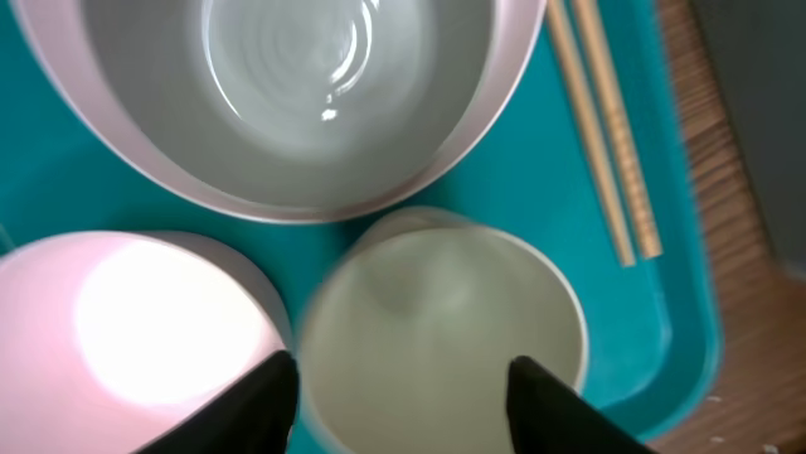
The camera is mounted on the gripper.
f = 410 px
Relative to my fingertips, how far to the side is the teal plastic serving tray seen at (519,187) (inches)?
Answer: 2.0 inches to the right
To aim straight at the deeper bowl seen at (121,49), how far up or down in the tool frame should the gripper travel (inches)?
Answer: 2.6 inches up
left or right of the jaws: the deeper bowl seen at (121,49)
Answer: left
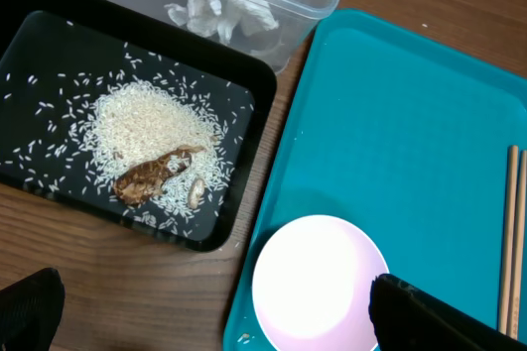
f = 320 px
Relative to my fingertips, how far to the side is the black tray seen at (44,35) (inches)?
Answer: 6.8 inches to the left
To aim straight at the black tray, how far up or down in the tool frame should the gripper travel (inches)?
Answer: 2.2 inches up
